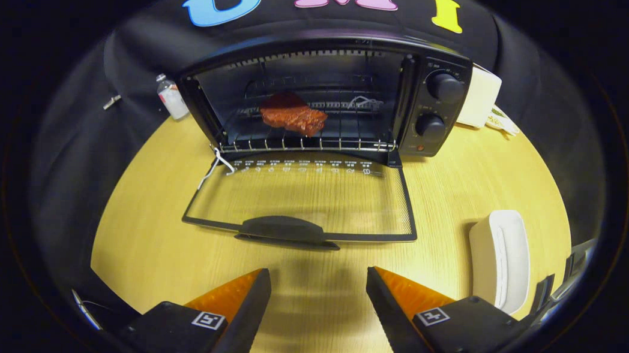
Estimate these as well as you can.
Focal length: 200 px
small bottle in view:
yes
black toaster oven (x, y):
column 436, row 105
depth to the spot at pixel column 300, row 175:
10.5 inches
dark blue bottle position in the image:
dark blue bottle not found
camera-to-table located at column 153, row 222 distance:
9.8 inches
